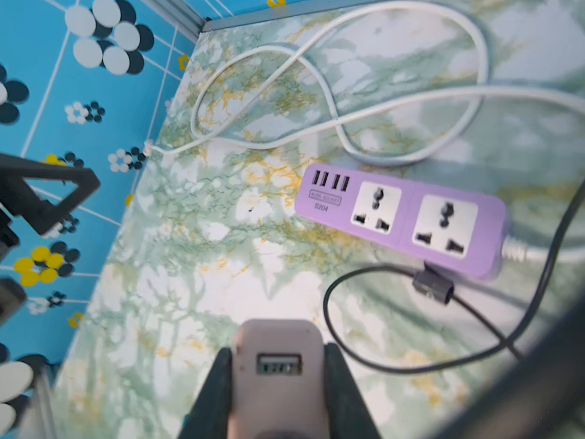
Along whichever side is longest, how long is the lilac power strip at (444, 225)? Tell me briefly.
Estimated 155 mm.
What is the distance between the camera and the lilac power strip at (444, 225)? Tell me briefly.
Depth: 212 mm.
